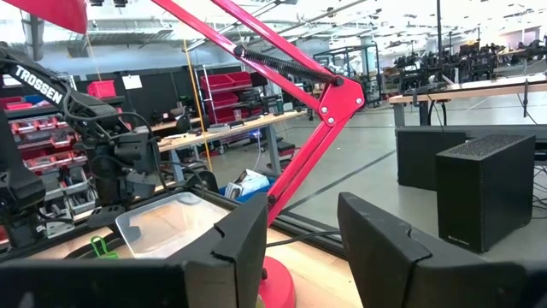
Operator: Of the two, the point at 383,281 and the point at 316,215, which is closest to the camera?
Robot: point at 383,281
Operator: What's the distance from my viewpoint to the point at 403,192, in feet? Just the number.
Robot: 8.1
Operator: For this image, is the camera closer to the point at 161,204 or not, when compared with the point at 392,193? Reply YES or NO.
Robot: YES.
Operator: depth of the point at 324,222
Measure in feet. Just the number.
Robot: 7.3
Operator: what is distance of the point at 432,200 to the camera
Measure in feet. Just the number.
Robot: 7.4
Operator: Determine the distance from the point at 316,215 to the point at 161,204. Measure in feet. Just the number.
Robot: 5.9
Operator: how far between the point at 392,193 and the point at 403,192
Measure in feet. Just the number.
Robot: 0.3
